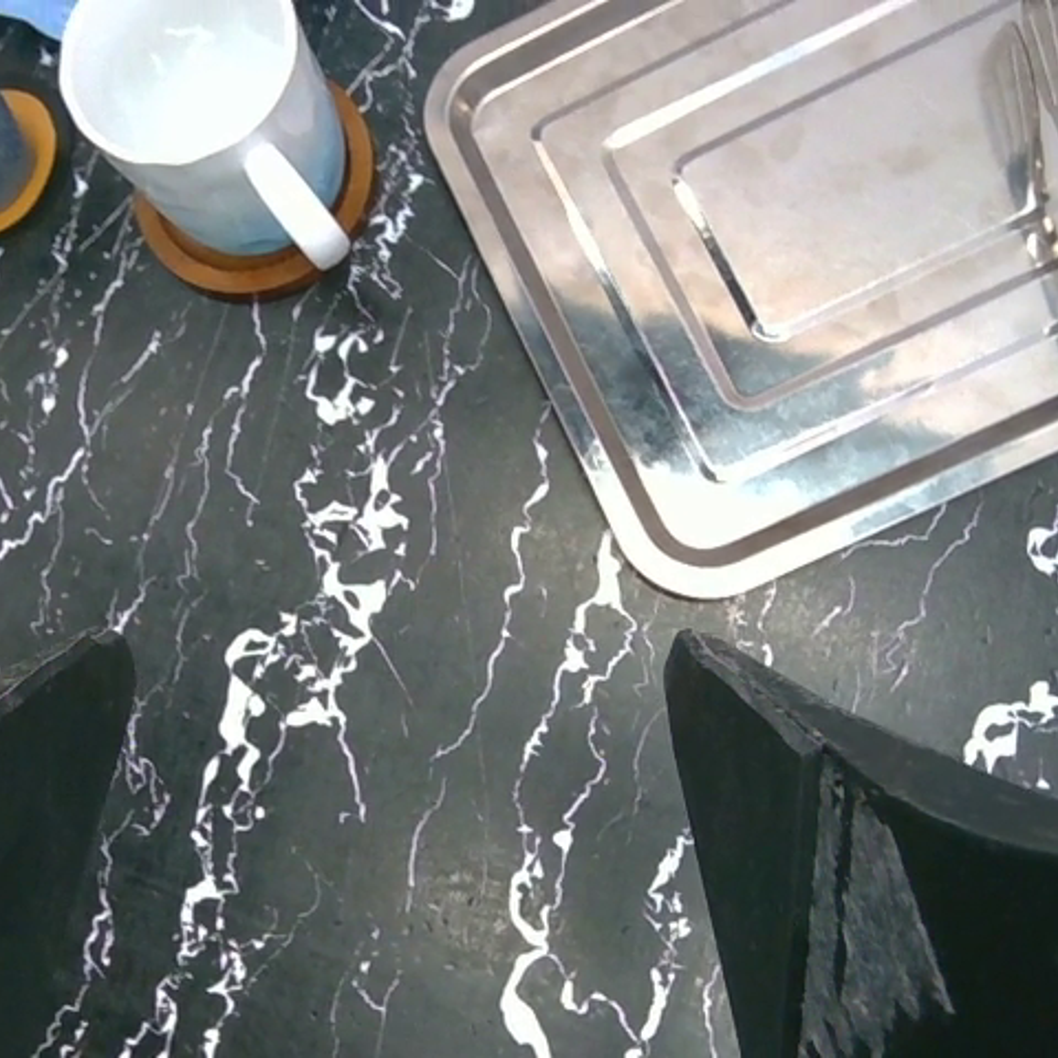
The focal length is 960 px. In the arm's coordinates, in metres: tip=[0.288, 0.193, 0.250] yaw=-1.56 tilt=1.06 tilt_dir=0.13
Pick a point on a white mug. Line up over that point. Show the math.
White mug: pixel (190, 78)
Where the gripper would land: (536, 683)
Offset right in the image ≈ -0.111 m
Offset up in the image ≈ 0.214 m
Image right, in the arm's axes = (cos(yaw), sin(yaw)) = (cos(-1.56), sin(-1.56)) = (0.011, -1.000)
Image up, in the arm's axes = (-sin(yaw), cos(yaw)) = (1.000, 0.011)
Move = offset right × image right + offset up × image up = -0.111 × (0.011, -1.000) + 0.214 × (1.000, 0.011) = (0.213, 0.113) m
Goal = tip + move = (0.288, 0.193) + (0.213, 0.113) = (0.501, 0.306) m
Distance to move = √(0.213² + 0.113²) = 0.241 m
Lined up before moving (within 0.02 m)? 0.241 ≥ 0.02, so no
